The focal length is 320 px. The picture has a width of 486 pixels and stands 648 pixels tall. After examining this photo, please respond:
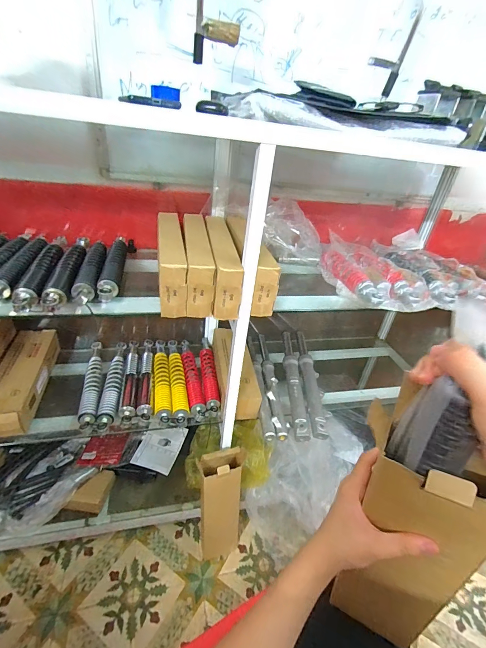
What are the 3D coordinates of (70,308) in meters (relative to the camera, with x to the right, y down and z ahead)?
(-0.346, -0.032, 0.634)

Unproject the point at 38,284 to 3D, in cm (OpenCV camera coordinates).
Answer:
(-40.7, -7.9, 62.8)

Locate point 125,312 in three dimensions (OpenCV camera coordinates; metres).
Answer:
(-0.266, -0.026, 0.719)

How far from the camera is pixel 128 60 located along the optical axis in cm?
75.7

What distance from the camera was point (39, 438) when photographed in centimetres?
80.1

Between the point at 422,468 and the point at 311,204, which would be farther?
the point at 311,204

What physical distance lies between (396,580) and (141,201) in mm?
985

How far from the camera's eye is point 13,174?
93.6 centimetres

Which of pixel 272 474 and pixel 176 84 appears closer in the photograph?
pixel 176 84

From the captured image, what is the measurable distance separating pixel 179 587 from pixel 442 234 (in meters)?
1.55

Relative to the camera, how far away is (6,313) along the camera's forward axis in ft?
2.16

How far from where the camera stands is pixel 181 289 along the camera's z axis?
61.5 centimetres

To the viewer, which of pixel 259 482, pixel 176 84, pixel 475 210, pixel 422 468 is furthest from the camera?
pixel 475 210

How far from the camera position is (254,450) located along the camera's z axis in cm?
104.6

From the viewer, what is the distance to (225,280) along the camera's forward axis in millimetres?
620

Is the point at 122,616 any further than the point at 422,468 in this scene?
Yes

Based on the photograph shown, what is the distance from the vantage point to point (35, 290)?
0.61 meters

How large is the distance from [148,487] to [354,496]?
1017 millimetres

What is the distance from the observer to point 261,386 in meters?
0.98

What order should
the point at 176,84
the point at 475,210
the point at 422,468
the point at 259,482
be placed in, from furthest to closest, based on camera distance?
the point at 475,210
the point at 259,482
the point at 176,84
the point at 422,468

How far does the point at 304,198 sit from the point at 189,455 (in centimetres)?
97.8

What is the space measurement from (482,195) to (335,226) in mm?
602

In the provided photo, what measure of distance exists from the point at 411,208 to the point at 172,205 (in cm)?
82.5
